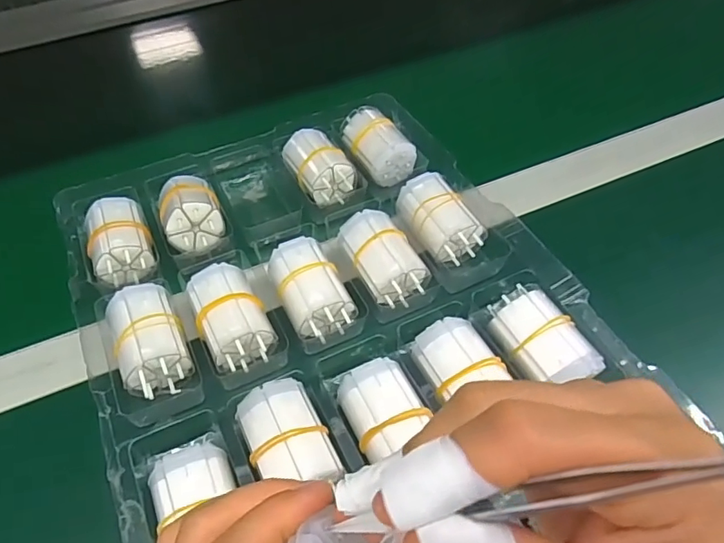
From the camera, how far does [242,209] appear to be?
0.398m

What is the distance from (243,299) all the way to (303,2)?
58.27 inches

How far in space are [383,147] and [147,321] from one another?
217 millimetres

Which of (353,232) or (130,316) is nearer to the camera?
(130,316)

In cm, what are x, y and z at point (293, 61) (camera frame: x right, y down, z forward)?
(-22.2, -67.8, 162.5)

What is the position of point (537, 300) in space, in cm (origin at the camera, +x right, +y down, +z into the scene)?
(10.0, 1.6, 30.2)

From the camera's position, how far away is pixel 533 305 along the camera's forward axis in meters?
0.298

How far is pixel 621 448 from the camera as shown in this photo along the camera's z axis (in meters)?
0.121

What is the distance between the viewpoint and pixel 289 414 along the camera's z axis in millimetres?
257

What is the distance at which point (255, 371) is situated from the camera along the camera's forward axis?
0.302m

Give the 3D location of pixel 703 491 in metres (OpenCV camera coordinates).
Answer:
(0.077, 0.050, 0.123)

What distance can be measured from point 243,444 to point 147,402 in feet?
0.218

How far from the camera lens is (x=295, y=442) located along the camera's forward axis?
24.6cm

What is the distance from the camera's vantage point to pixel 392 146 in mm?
389

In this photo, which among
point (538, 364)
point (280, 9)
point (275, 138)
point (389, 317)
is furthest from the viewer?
point (280, 9)

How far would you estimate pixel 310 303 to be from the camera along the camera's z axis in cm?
29.4

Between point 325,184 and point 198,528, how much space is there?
262mm

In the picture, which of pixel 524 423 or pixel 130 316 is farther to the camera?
pixel 130 316

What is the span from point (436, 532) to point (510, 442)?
29 millimetres

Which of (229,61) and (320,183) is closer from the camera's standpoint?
(320,183)

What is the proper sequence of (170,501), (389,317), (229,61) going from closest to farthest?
(170,501) < (389,317) < (229,61)

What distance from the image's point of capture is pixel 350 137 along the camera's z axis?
412 mm

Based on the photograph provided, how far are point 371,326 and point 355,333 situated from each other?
15mm
